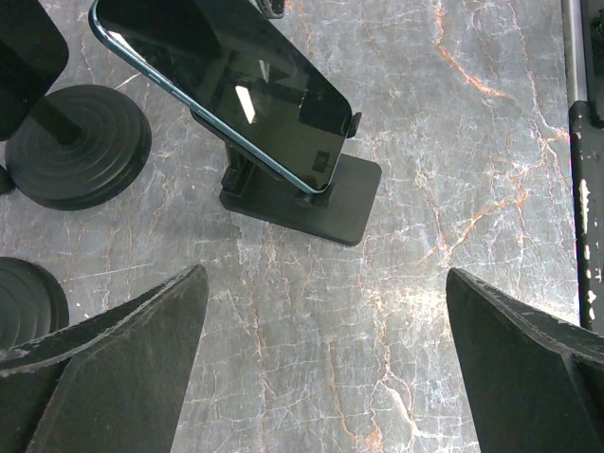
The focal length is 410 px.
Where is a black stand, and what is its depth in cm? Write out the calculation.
Position in the image: (79, 146)
Endpoints: (39, 203), (121, 94)
Span in the image = sqrt((121 - 39)**2 + (203 - 94)**2) = 136 px
Actual span ~ 11.0 cm
Depth = focal length * actual span / span in the image = 410 * 11.0 / 136 = 33.2 cm
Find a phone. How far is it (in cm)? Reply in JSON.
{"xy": [201, 45], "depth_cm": 19.9}
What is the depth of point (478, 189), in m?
0.325
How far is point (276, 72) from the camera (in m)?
0.231
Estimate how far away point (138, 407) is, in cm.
9.7
